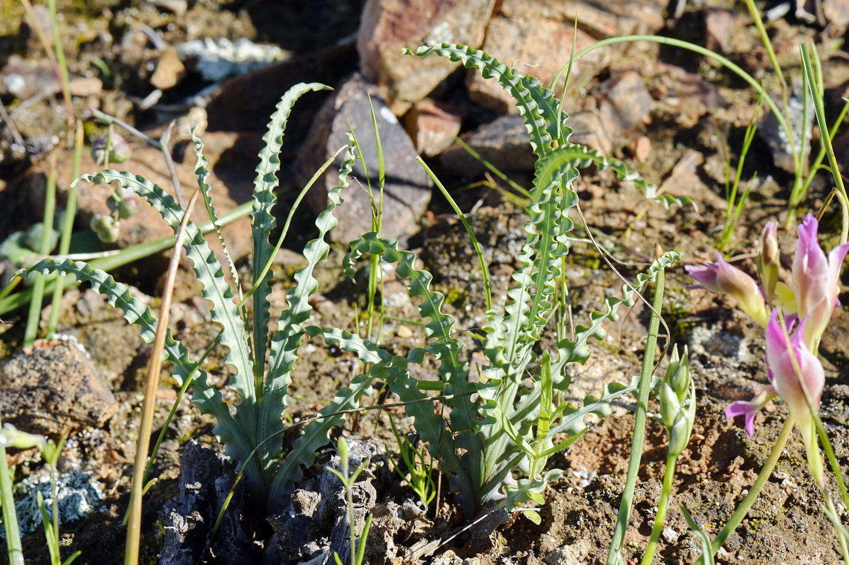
Question: Does the camera see the wavy green leaf near x=293, y=326 from a shorter distance than the green stem near x=701, y=52? Answer yes or no.
Answer: yes

Question: Please report the distance between the lens and the flower stem near x=755, y=488. Tell me briefly.
Answer: Maybe 20.4 cm.

Question: Estimate the distance between the camera and point x=36, y=473. Answer in a sentence.
Answer: Its depth is about 30.1 cm.

Question: How much larger is the depth of point x=218, y=123 than that of point x=767, y=195? Answer in a sentence.
Answer: That's about 6.1 cm.

Question: Find the depth of point x=739, y=94. Answer in a sentence.
Answer: The camera is 41.4 cm from point x=739, y=94.

Question: Compute the norm of the vector from the green stem near x=701, y=52 to the flower stem near x=755, y=488. Tell me briefly.
Answer: ~17.2 cm

Question: From the wavy green leaf near x=293, y=326, how far is point x=767, y=195? Tell me briefly.
Answer: Straight line: 21.9 cm.

